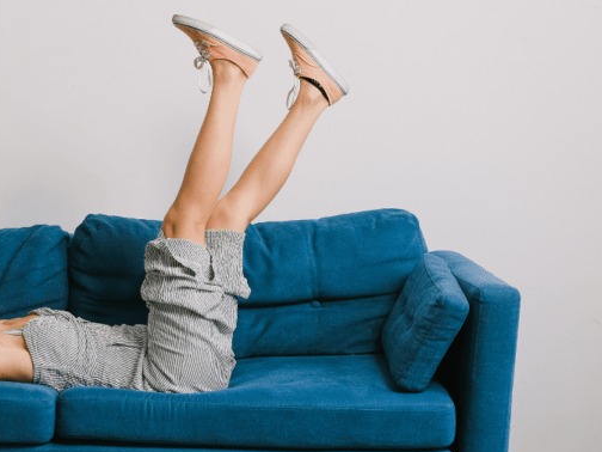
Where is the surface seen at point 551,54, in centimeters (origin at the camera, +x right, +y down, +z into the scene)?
(79, -55, 288)

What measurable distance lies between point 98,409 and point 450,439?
0.82 meters

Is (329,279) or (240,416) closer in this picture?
(240,416)

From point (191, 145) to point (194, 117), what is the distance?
89 millimetres

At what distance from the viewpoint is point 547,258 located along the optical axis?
291cm

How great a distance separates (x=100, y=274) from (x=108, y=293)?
0.20 ft

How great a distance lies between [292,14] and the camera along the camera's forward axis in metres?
2.78

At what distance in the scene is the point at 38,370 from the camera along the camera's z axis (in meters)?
2.03

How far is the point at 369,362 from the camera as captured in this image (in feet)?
7.91

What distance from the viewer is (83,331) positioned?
221 centimetres

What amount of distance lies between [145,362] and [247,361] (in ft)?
1.38

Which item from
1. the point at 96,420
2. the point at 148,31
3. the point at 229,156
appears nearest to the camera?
the point at 96,420

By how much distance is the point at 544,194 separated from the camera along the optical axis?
290cm

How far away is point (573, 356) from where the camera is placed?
116 inches

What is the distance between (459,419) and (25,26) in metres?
1.75

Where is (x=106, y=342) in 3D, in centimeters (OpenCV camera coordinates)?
(-51, 31, 221)

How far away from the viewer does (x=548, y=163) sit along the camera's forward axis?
2897 mm

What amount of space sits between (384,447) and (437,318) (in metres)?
0.33

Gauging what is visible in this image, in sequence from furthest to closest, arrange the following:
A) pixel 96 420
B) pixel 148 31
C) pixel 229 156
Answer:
1. pixel 148 31
2. pixel 229 156
3. pixel 96 420

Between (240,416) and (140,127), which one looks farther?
(140,127)

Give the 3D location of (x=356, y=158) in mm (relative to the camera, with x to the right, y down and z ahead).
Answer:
(175, -218, 2840)

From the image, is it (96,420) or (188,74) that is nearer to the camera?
(96,420)

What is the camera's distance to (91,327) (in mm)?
2285
